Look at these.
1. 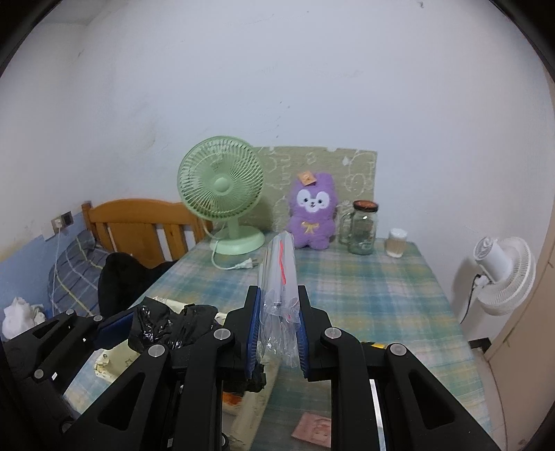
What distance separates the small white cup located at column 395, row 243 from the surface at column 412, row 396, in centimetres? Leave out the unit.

57.2

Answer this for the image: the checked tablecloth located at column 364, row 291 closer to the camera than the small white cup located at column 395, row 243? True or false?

True.

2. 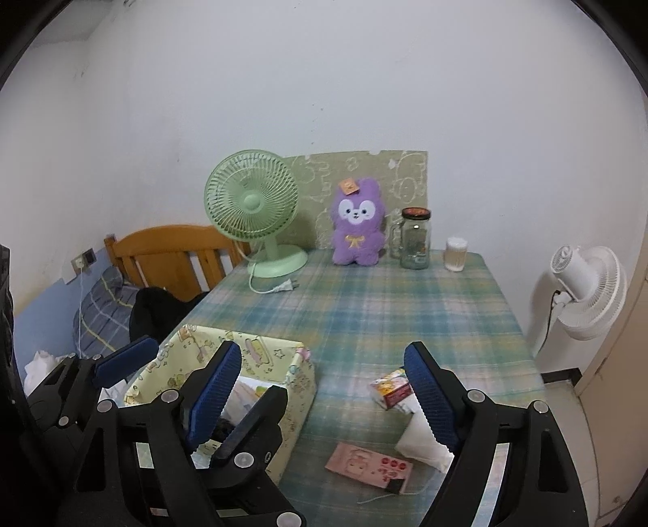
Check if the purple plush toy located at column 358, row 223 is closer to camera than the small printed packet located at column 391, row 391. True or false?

False.

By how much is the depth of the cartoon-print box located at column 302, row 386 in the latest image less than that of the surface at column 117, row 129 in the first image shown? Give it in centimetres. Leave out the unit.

41.6

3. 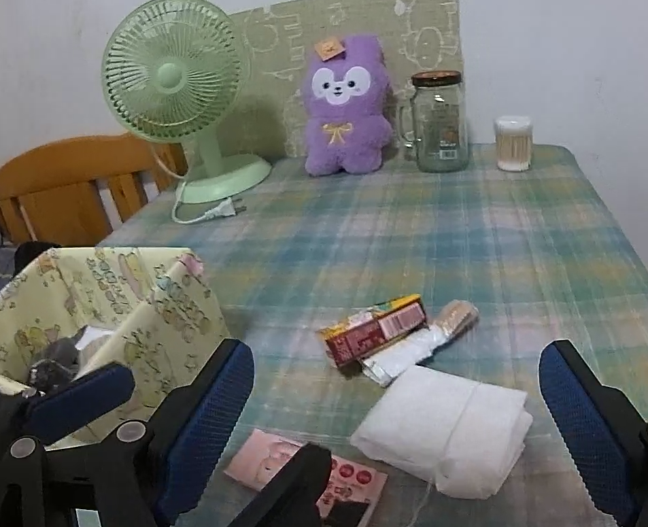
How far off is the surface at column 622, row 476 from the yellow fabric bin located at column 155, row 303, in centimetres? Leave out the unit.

25.1

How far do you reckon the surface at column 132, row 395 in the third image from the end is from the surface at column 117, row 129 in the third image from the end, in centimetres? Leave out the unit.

108.9

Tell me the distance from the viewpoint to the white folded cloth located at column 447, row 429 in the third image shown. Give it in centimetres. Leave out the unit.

21.0

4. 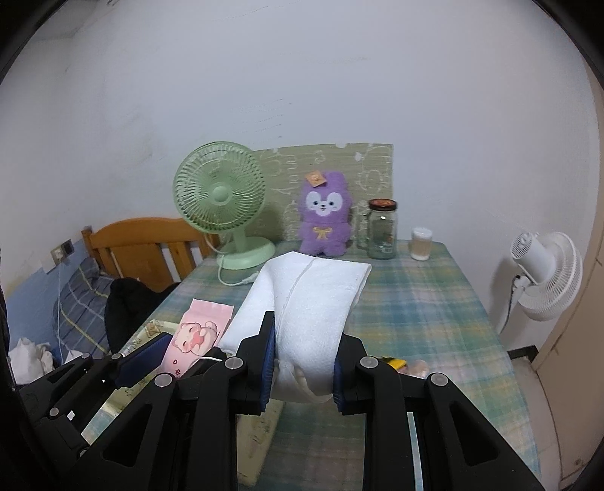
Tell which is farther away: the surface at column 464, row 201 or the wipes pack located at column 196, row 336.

surface at column 464, row 201

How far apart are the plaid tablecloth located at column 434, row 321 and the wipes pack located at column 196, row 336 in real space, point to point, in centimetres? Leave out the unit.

38.1

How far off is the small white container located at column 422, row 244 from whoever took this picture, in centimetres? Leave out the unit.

52.1

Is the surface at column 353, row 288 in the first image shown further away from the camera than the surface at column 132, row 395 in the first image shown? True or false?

True.

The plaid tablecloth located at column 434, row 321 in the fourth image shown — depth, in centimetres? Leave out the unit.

35.5

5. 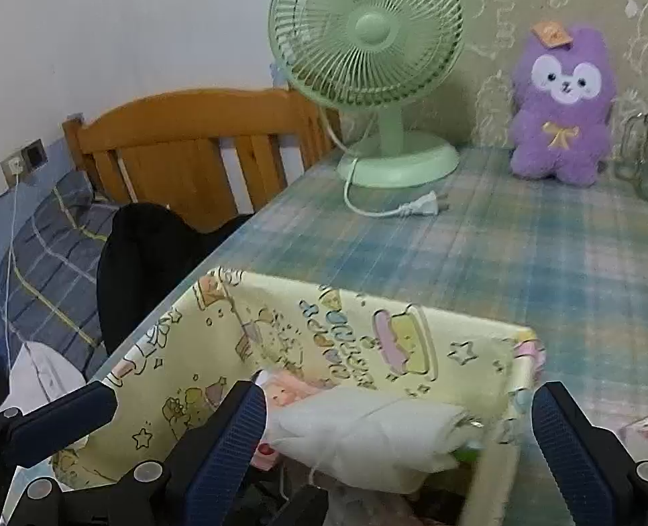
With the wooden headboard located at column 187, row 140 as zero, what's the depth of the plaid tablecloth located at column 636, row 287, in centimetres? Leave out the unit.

-57.9

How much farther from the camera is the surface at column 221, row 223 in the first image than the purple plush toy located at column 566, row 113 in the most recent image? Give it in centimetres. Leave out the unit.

34.7

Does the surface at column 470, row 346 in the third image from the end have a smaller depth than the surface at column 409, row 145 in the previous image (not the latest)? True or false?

True.

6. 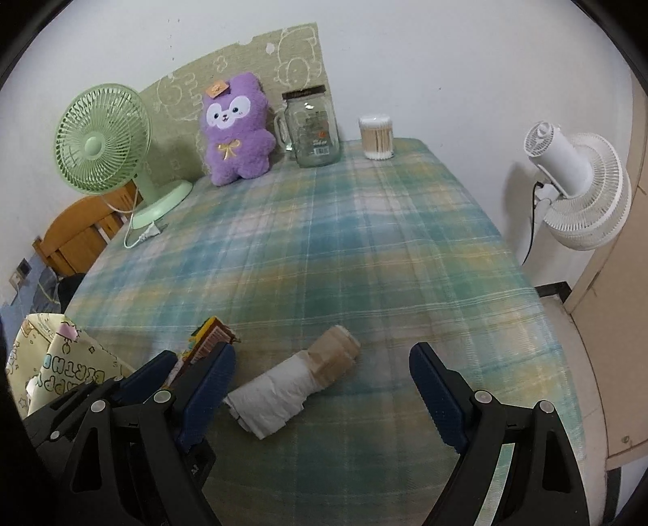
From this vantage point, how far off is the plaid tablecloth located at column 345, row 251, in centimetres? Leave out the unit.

23.7

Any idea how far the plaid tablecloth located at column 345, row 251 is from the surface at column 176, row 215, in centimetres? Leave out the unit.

34.7

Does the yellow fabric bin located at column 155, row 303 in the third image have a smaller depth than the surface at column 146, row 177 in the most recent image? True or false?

True.

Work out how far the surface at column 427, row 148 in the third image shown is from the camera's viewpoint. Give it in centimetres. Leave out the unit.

57.0

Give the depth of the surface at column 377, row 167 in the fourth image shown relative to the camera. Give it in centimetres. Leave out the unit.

57.1

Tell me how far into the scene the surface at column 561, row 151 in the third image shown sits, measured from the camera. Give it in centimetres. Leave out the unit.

57.3

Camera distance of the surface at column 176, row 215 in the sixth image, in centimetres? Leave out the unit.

39.8

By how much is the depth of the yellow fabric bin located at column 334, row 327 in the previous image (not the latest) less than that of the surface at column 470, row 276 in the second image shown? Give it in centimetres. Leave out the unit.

30.3

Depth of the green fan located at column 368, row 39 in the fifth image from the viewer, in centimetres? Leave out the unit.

38.1

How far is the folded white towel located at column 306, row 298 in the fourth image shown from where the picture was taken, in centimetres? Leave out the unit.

10.6

